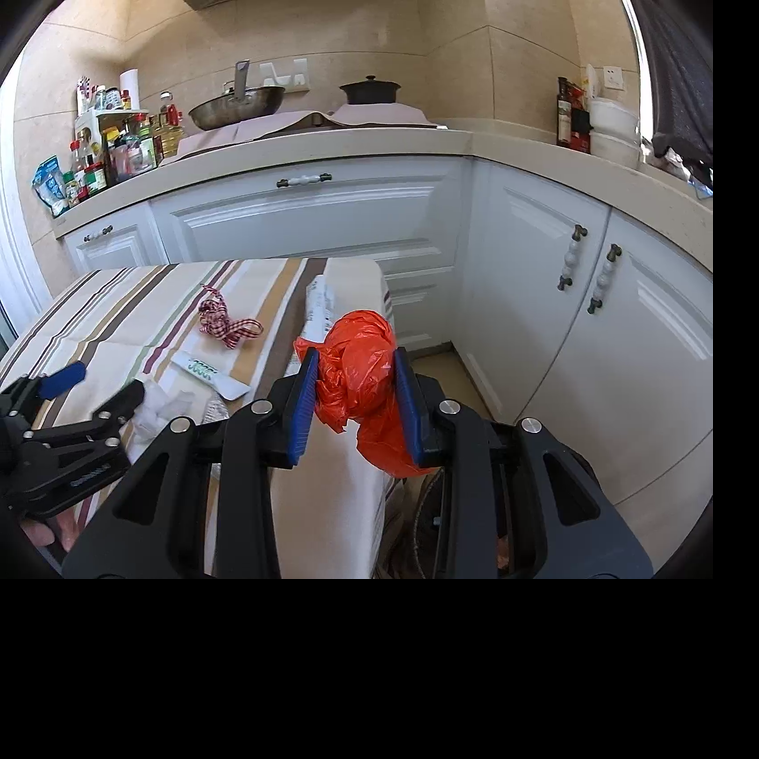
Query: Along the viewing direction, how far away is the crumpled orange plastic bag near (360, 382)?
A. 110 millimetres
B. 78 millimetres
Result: A.
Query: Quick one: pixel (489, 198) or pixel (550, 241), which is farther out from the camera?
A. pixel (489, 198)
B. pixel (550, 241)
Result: A.
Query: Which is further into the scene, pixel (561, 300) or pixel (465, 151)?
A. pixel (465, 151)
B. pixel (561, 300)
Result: A.
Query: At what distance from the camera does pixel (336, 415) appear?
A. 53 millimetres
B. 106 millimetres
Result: B.
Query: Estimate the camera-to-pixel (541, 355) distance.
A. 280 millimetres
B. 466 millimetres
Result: B.
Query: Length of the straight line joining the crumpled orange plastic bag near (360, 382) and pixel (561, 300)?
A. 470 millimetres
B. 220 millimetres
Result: A.
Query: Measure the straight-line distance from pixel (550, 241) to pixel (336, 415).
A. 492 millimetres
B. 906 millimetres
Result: A.
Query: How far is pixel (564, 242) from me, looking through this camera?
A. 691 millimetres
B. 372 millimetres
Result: B.
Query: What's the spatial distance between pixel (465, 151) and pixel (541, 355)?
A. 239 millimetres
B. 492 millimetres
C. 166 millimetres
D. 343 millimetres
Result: B.
